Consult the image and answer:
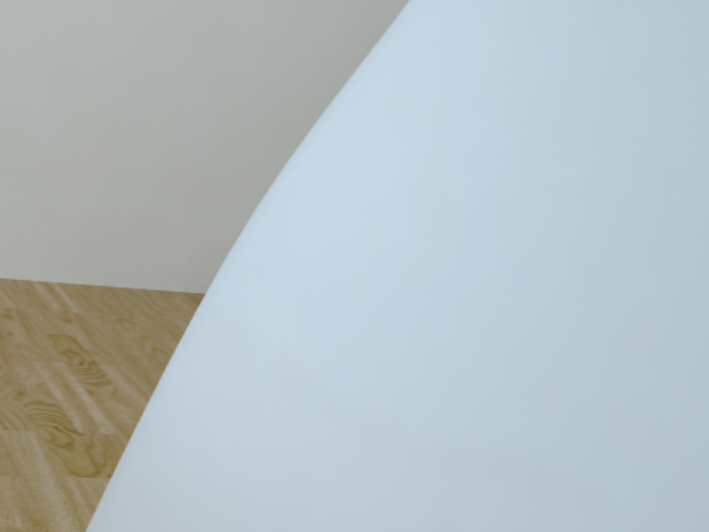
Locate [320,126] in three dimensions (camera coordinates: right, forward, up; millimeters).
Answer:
(-12, 461, 49)

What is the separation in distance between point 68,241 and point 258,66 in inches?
29.5

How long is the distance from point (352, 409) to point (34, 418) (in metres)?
2.17

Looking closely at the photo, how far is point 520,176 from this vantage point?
0.39 meters

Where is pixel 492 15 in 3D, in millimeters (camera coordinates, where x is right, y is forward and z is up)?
(45, 419, 81)

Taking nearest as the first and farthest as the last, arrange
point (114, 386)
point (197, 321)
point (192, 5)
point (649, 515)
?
point (649, 515) < point (197, 321) < point (114, 386) < point (192, 5)

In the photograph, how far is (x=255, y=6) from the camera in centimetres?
371

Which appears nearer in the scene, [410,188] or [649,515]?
[649,515]

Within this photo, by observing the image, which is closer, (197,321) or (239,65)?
(197,321)

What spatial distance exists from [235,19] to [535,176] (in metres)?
3.40

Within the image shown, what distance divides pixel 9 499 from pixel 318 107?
2.02 metres

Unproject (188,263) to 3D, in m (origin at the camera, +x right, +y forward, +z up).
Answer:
(-0.49, 3.80, 0.01)

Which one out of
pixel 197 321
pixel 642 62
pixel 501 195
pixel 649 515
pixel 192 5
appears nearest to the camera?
pixel 649 515

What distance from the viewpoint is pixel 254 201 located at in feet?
12.6

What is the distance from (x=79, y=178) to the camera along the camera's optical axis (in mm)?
3603

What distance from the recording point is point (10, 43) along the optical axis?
343 cm

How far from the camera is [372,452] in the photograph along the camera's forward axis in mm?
409

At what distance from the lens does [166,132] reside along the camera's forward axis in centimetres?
368

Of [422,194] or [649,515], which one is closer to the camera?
[649,515]

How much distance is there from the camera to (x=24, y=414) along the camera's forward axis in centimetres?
250

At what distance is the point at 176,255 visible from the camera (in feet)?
12.4

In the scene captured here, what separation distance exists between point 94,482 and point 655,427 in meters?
2.00

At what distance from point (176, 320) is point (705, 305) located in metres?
3.20
